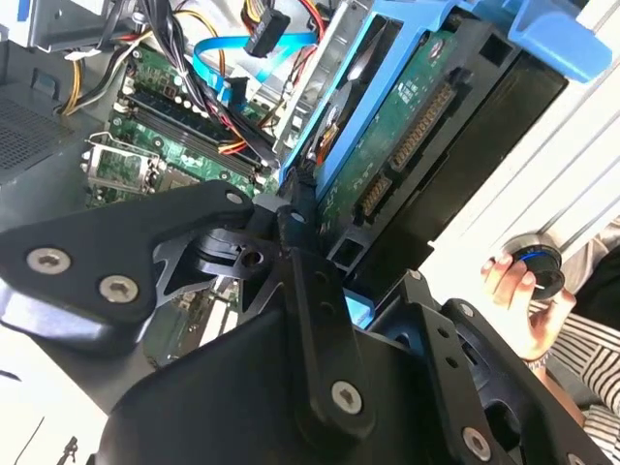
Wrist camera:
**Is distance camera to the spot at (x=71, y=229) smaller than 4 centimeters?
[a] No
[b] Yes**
[a]

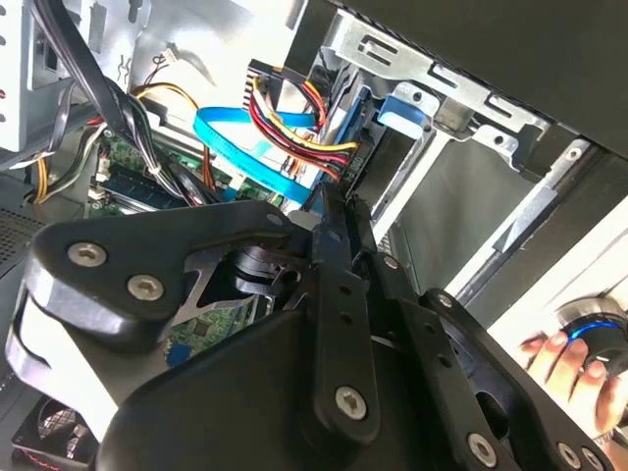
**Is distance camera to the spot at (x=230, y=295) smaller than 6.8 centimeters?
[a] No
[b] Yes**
[a]

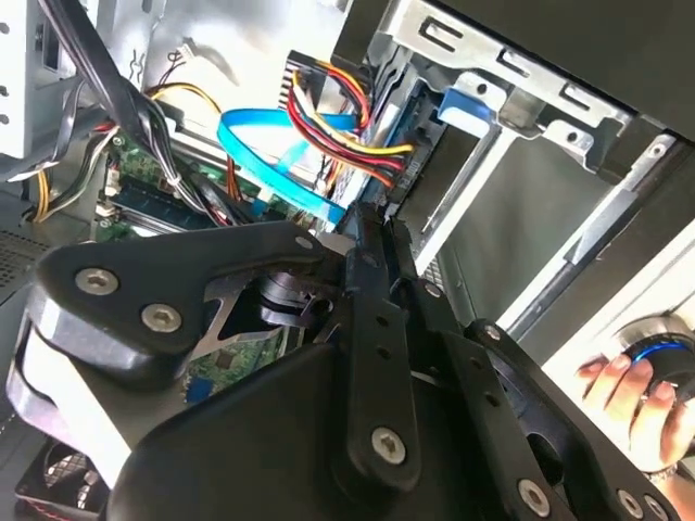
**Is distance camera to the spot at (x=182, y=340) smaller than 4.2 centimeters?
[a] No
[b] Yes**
[a]

